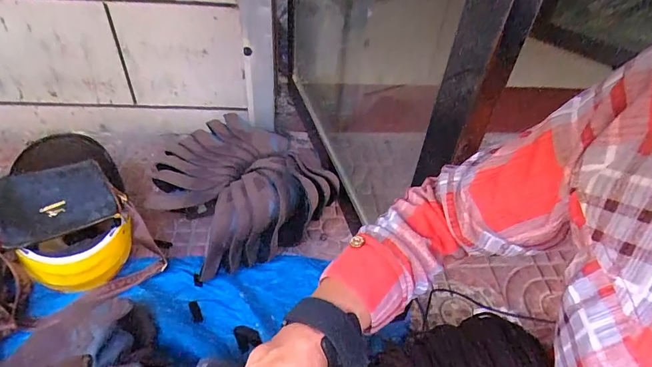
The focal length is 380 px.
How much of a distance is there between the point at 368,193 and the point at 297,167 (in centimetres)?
34.8

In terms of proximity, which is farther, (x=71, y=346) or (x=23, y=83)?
(x=23, y=83)

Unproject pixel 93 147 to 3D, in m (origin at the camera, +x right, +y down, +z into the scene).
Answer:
(-0.558, -0.087, 0.918)

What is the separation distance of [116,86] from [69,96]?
142 millimetres

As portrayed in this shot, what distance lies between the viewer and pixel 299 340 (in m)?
0.256

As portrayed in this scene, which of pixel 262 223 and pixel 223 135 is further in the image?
pixel 223 135

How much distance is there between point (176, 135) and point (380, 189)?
0.674 metres

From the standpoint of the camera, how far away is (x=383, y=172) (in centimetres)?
127.9

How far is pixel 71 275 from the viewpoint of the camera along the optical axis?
0.736 m

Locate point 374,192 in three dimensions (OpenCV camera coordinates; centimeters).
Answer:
(14.8, 2.8, 117.3)

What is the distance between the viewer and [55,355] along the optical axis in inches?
23.21

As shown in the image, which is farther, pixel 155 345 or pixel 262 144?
pixel 262 144

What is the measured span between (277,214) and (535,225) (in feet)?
2.199

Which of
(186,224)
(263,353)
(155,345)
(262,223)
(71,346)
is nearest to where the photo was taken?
(263,353)

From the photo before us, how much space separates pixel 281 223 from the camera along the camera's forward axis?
0.907 m

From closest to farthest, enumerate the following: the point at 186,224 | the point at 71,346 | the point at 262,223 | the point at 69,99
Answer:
1. the point at 71,346
2. the point at 262,223
3. the point at 186,224
4. the point at 69,99

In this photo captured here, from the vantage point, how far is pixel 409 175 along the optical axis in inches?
50.70

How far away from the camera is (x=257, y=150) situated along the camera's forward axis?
3.307ft

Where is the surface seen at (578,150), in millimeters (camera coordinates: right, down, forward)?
(149, -20, 226)

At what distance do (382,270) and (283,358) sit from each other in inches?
3.87

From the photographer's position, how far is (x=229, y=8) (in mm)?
957

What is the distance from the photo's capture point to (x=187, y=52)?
1041 mm

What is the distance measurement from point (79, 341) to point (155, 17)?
28.78 inches
